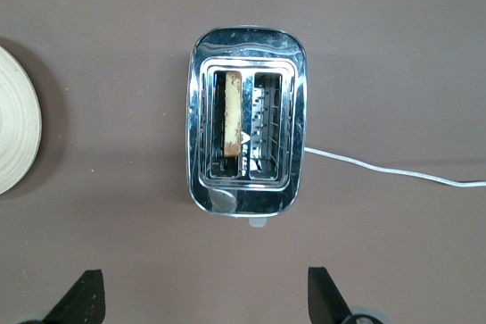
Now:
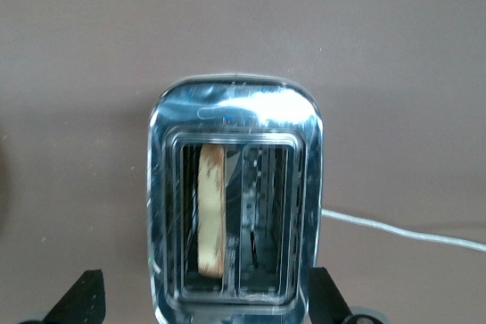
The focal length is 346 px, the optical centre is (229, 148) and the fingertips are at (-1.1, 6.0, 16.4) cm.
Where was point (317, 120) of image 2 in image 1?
[303, 56]
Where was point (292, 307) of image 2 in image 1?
[285, 187]
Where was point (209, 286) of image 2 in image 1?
[228, 174]
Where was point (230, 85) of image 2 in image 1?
[246, 31]
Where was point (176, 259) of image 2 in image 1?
[206, 153]
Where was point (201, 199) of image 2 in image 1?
[227, 99]
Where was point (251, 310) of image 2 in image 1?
[258, 188]
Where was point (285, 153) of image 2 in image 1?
[282, 79]
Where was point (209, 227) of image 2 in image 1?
[232, 115]
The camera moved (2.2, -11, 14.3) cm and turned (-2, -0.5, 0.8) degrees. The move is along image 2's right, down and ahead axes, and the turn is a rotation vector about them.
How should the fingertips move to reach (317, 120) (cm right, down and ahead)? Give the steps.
Same point in image 1: (303, 56)
Lens distortion: small
Corrected for the turn = (303, 56) rotated by (2, 0.5, -0.8) degrees = (306, 42)
Disparity in y = 42 - 120 = -78 px
Pixels from centre = 42 - 148 = -106 px
Depth = (focal length · move down - pixels from centre · move ahead) / disparity = (346 · (-11) - (-106) · 14.3) / (-78) = (-3806 - (-1515.8)) / (-78) = -2290.2 / (-78) = 29.4 cm
Right of the camera = (x - centre x) · depth / focal length = (317 - 229) · 29.4 / 346 = 7.5 cm
Down from the camera = (y - centre y) · depth / focal length = (120 - 148) · 29.4 / 346 = -2.4 cm
From the fingertips = (right, down, depth) - fingertips = (7.5, -2.4, 29.4) - (-1.1, 6.0, 16.4) = (8.6, -8.4, 13.0) cm
Between the fingers? no
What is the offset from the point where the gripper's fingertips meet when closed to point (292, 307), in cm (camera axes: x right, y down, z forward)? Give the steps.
Same point in image 1: (285, 187)
Lens distortion: small
Corrected for the turn = (285, 187) rotated by (2, 0.5, -0.8) degrees = (288, 174)
Disparity in y = 174 - 307 = -133 px
Pixels from centre = 174 - 148 = 26 px
Depth = (focal length · move down - pixels from centre · move ahead) / disparity = (346 · (-11) - 26 · 14.3) / (-133) = (-3806 - 371.8) / (-133) = -4177.8 / (-133) = 31.4 cm
Right of the camera = (x - centre x) · depth / focal length = (292 - 229) · 31.4 / 346 = 5.7 cm
Down from the camera = (y - centre y) · depth / focal length = (307 - 148) · 31.4 / 346 = 14.4 cm
From the fingertips = (right, down, depth) - fingertips = (5.7, 14.4, 31.4) - (-1.1, 6.0, 16.4) = (6.8, 8.4, 15.0) cm
Between the fingers? no
